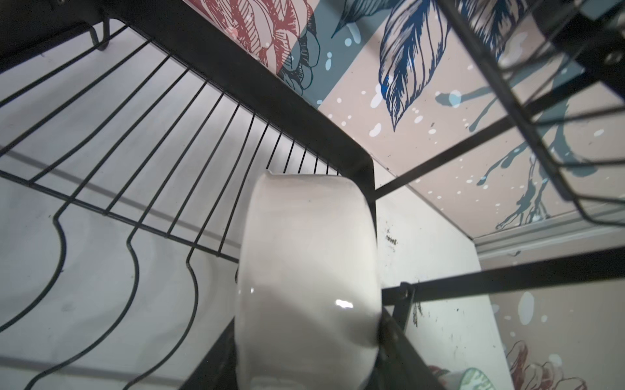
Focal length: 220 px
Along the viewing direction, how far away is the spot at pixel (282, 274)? 7.4 cm
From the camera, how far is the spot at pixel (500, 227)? 55.8 cm
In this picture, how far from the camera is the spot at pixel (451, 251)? 46.4 cm
